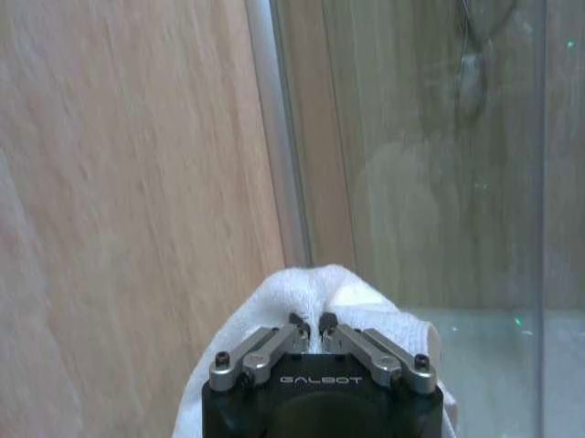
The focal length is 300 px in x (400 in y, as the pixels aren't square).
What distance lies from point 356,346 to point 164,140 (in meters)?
0.258

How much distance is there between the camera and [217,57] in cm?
39.1

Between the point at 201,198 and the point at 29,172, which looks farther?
the point at 201,198

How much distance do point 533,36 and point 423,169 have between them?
0.577ft

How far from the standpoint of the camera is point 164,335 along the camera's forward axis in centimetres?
29.8

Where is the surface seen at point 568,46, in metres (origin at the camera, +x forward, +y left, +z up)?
(0.375, -0.337, 0.166)

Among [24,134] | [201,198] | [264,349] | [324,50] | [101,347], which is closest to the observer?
[264,349]

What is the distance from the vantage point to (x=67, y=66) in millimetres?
230

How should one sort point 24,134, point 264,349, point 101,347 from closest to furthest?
point 264,349 → point 24,134 → point 101,347

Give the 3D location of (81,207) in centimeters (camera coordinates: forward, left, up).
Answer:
(23.5, 17.1, 0.9)

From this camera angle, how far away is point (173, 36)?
0.327 meters

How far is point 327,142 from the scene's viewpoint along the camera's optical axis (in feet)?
1.623

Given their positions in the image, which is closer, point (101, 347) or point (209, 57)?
point (101, 347)

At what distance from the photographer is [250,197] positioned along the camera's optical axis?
1.473 feet

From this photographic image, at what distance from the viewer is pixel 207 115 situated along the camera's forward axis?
370mm

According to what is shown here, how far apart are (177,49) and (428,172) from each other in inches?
14.41

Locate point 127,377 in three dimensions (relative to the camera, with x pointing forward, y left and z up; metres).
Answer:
(0.262, 0.150, -0.102)

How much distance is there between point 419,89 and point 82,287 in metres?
0.439

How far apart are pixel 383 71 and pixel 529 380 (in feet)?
1.371

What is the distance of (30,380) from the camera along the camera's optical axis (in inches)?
7.93

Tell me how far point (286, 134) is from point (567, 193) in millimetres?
405

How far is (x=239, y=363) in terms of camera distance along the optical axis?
13.2 cm

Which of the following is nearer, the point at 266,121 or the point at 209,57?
the point at 209,57
